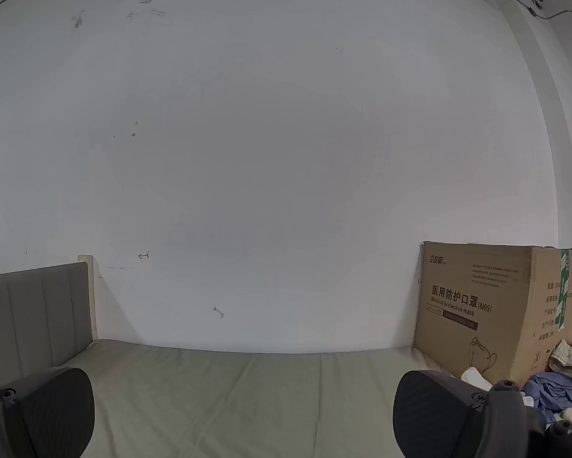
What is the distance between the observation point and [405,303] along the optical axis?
1.18 meters

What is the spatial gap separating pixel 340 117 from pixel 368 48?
491mm

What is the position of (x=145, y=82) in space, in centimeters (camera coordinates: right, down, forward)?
(-65.0, -72.0, 106.0)

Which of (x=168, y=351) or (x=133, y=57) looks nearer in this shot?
(x=168, y=351)

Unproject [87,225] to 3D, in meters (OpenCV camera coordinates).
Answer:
(-0.894, -0.025, 1.002)

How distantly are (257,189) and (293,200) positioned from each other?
0.523 ft

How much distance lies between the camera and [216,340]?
1.06m

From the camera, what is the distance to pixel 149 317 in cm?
102.8

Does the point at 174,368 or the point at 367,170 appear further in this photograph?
the point at 367,170

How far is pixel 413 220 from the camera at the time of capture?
1.19m

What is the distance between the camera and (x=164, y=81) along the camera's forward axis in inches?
42.24

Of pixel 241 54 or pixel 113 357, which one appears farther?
pixel 241 54

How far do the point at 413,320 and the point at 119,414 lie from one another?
124.8 cm

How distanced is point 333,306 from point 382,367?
339 mm

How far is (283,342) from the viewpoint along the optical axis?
1.10 m

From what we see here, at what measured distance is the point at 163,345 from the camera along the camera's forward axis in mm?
1029

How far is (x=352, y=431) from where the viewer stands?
55.0 centimetres

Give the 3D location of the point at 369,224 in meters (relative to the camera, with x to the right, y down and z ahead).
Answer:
(0.369, -0.021, 1.164)

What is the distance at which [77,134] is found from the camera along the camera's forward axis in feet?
3.28

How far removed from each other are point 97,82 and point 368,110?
53.71 inches

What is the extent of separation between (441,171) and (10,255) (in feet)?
7.54
